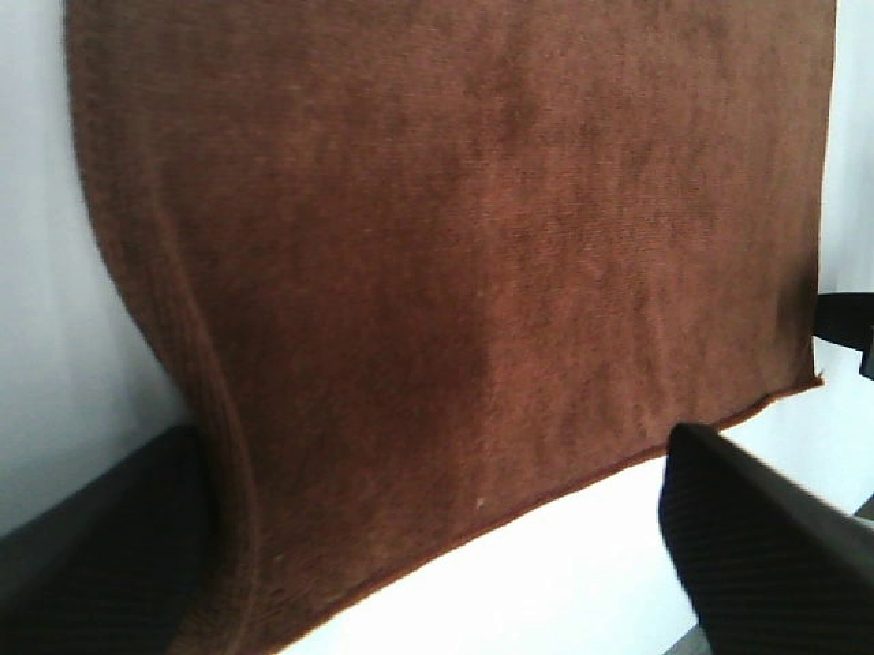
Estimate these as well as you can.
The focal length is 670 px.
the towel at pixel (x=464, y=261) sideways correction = right 0.8cm
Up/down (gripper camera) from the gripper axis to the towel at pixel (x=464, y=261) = up
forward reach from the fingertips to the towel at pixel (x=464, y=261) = 5.3cm
